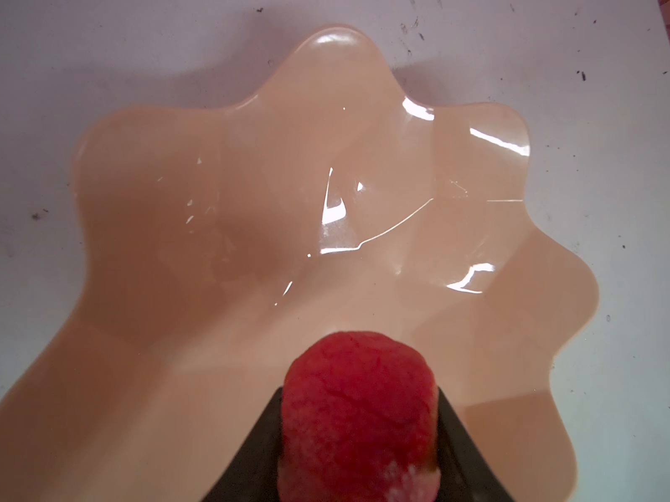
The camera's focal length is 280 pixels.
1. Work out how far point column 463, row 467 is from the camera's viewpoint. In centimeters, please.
That's 5.9 centimeters.
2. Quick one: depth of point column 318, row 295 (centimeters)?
It's roughly 17.5 centimeters from the lens.
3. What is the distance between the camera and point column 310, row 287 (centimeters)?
Around 17.4 centimeters.
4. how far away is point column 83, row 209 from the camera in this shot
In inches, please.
Close to 3.8 inches.
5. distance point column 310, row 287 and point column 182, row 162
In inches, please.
About 3.7 inches, straight-line.
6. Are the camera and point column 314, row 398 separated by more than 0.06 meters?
yep
